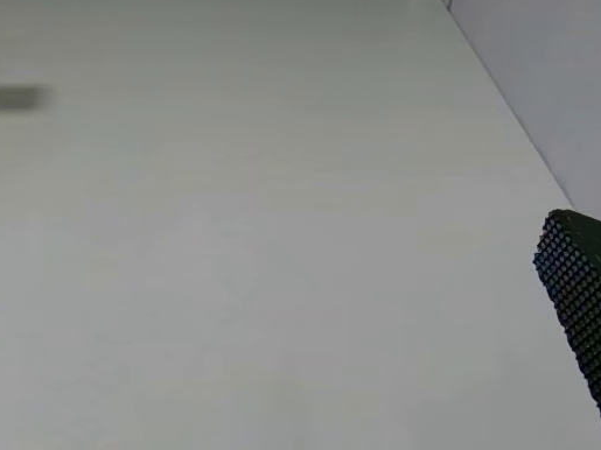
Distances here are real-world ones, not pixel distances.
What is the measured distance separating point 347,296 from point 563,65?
0.802ft

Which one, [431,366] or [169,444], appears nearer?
[169,444]

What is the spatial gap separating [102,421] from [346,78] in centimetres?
39.8

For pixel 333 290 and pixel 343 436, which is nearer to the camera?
pixel 343 436

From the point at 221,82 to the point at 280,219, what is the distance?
186 mm

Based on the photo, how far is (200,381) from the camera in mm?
346

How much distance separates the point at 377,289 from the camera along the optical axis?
426mm

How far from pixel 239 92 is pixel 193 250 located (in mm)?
203

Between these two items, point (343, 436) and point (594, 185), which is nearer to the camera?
point (343, 436)

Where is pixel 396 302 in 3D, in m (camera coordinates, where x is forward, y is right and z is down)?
(0.419, 0.050, 0.042)

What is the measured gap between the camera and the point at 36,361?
0.335m

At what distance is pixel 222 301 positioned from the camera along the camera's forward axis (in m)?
0.397

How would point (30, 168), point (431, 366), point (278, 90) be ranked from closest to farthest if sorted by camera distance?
point (431, 366) < point (30, 168) < point (278, 90)

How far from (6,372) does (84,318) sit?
2.08 inches

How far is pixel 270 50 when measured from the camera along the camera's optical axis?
66.4cm

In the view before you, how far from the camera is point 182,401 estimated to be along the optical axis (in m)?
0.332

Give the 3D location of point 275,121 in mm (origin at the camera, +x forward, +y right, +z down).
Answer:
(567, -20, -75)

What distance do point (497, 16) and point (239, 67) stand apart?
0.687 ft

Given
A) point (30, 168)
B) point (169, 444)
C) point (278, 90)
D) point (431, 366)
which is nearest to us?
point (169, 444)

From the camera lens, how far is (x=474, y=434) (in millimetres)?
350

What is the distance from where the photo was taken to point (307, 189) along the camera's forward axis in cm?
49.9

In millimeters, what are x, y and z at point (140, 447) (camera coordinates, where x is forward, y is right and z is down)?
(304, -66, 92)

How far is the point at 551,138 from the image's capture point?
0.557 metres
